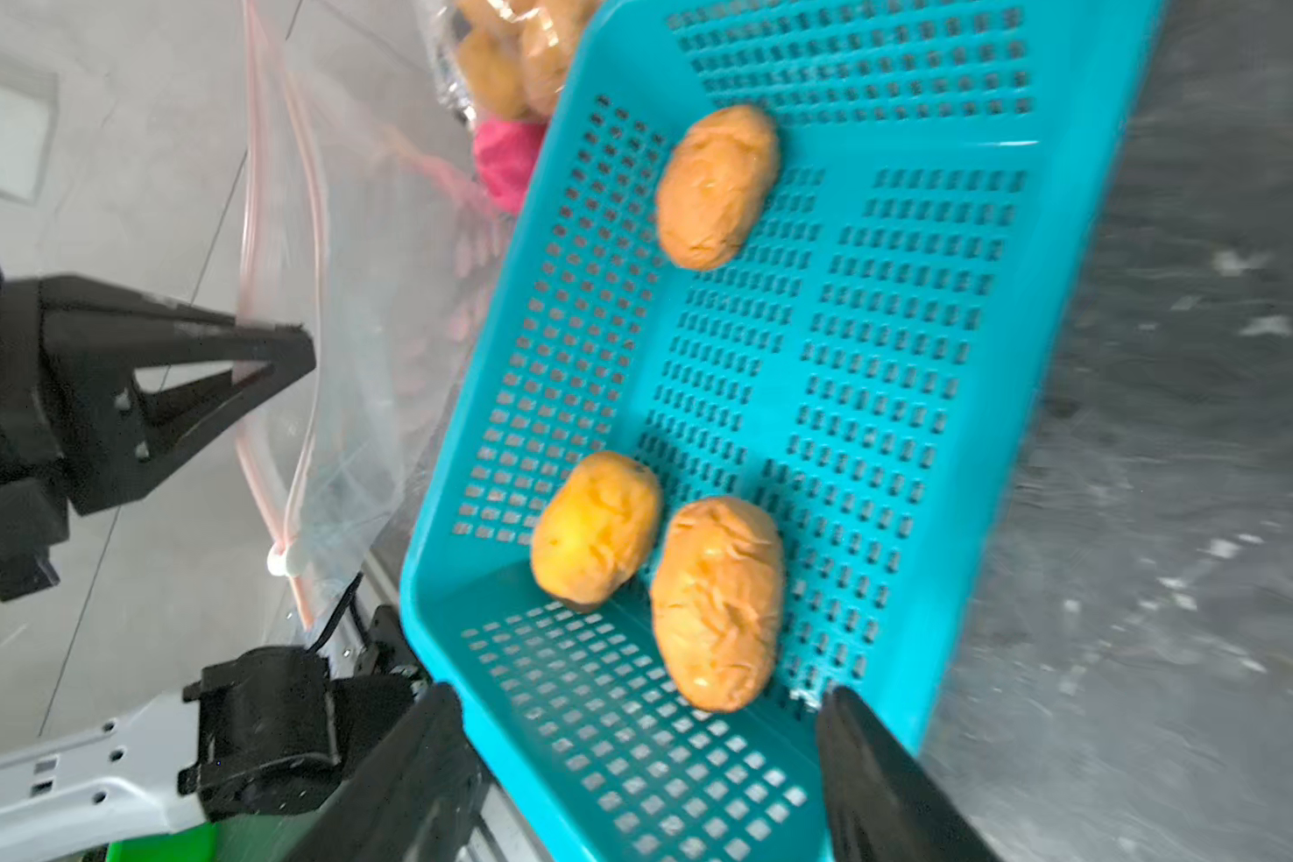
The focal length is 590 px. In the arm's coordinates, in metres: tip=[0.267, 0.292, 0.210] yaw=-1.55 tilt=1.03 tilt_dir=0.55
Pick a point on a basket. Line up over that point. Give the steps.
Basket: at (932, 24)
Going straight down, the gripper lands at: (969, 659)
Error right in the picture ≈ 0.043 m (measured in the arm's xy plane; from this camera angle, the point appears left of the landing spot)
Error up in the picture ≈ 0.224 m
Picture right, in the arm's axes = (cos(yaw), sin(yaw)) = (cos(-1.55), sin(-1.55)) = (0.021, -1.000)
Picture up, in the arm's axes = (-sin(yaw), cos(yaw)) = (1.000, 0.021)
Move = error right × picture right + error up × picture up = 0.043 × (0.021, -1.000) + 0.224 × (1.000, 0.021) = (0.225, -0.038) m
New position = tip + move = (0.267, 0.292) + (0.225, -0.038) = (0.492, 0.254) m
Length of the move = √(0.225² + (-0.038)²) = 0.228 m
Lined up before moving (within 0.02 m)? 0.228 ≥ 0.02, so no
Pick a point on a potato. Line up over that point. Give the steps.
Potato: at (716, 589)
Going straight down, the gripper lands at: (969, 659)
Error right in the picture ≈ -0.086 m
Error up in the picture ≈ 0.025 m
Picture right, in the arm's axes = (cos(yaw), sin(yaw)) = (cos(-1.55), sin(-1.55)) = (0.021, -1.000)
Picture up, in the arm's axes = (-sin(yaw), cos(yaw)) = (1.000, 0.021)
Move = error right × picture right + error up × picture up = -0.086 × (0.021, -1.000) + 0.025 × (1.000, 0.021) = (0.023, 0.087) m
New position = tip + move = (0.267, 0.292) + (0.023, 0.087) = (0.290, 0.379) m
Length of the move = √(0.023² + 0.087²) = 0.090 m
Lined up before moving (within 0.02 m)? 0.090 ≥ 0.02, so no
